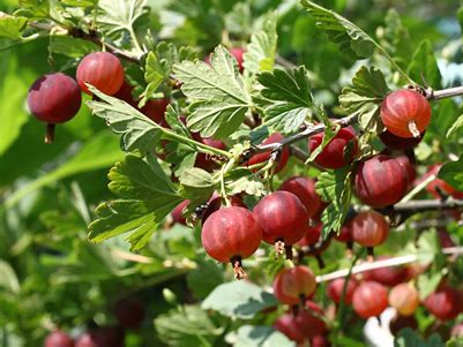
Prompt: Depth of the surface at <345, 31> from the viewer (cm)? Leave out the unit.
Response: 38.2

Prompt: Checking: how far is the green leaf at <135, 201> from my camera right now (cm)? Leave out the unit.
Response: 37.7

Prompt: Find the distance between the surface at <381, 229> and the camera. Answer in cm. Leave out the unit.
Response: 41.8

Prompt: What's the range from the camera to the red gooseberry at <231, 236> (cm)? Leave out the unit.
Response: 35.2

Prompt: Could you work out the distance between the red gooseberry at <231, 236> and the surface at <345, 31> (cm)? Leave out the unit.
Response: 7.7

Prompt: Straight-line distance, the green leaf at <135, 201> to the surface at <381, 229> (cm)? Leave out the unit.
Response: 8.9

